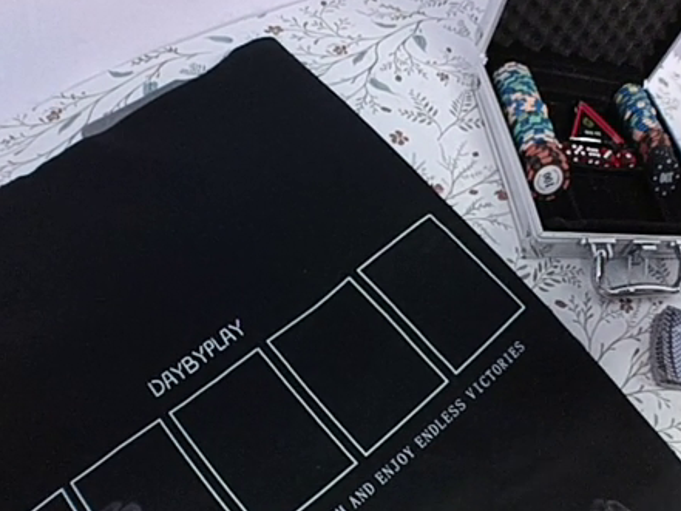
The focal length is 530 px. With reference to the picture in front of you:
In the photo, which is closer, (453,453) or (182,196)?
(453,453)

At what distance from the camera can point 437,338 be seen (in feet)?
1.102

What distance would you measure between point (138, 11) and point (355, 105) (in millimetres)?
228

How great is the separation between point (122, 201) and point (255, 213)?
105 mm

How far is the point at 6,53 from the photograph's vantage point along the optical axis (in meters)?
0.376

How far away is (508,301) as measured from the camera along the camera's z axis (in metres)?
0.350

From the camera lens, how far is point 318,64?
489 millimetres

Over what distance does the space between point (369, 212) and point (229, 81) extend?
0.609ft

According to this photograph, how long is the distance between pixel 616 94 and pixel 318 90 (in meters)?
0.307

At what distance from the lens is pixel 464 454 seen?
0.301 meters

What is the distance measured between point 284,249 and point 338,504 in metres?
0.174

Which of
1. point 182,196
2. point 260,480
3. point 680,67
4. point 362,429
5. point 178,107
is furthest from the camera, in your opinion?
point 680,67

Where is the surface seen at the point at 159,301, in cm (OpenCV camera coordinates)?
(-12.1, 3.0, 33.8)

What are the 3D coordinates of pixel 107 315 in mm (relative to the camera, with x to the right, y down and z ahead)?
(-157, 39, 329)

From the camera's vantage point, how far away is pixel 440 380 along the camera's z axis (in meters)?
0.322

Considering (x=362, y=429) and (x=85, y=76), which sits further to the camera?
(x=85, y=76)

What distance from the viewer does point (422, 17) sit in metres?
0.555

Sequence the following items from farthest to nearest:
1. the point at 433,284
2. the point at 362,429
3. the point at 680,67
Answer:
1. the point at 680,67
2. the point at 433,284
3. the point at 362,429

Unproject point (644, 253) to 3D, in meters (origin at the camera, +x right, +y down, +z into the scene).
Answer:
(0.251, -0.003, 0.386)

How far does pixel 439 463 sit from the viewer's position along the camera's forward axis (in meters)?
0.298

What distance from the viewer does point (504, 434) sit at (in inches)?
12.12

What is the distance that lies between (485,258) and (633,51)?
31.2 cm

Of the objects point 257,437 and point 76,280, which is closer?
point 257,437
